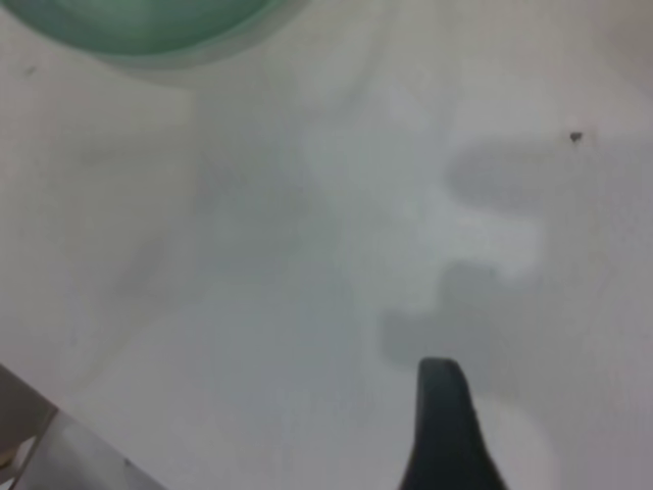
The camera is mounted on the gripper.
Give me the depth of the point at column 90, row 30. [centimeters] 27.6 cm.
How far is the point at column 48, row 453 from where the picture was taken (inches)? 26.2 in.
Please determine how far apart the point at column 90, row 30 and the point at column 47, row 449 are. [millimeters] 530 mm.
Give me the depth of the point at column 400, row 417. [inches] 10.7 in.
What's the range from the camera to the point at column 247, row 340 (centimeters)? 28.5 cm.
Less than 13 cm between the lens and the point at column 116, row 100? No.
